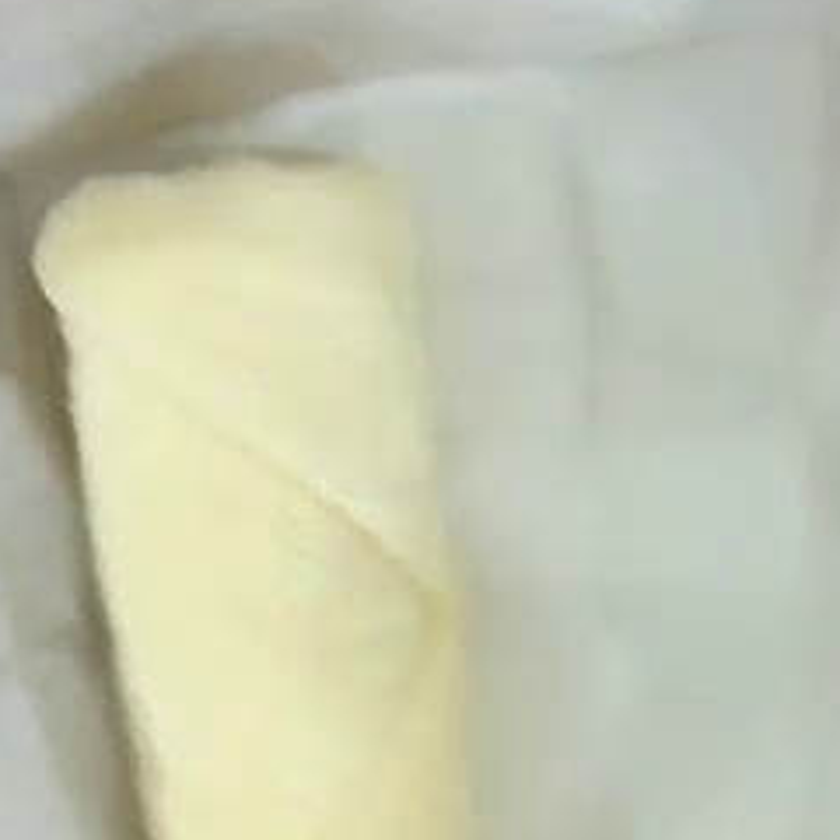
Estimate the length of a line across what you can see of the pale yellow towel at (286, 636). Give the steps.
True span ~ 7.7 cm
Opposite edges: (113, 662), (463, 610)
Apparent span = sqrt((463 - 113)**2 + (662 - 610)**2) = 354 px
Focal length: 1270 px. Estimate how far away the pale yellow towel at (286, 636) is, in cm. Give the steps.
Depth = focal length * true span / apparent span = 1270 * 7.7 / 354 = 27.6 cm
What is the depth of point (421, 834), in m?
0.278
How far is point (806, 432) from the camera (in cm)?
27.4
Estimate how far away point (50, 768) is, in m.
0.293
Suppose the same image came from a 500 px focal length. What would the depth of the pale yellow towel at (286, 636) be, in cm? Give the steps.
Depth = focal length * true span / apparent span = 500 * 7.7 / 354 = 10.9 cm
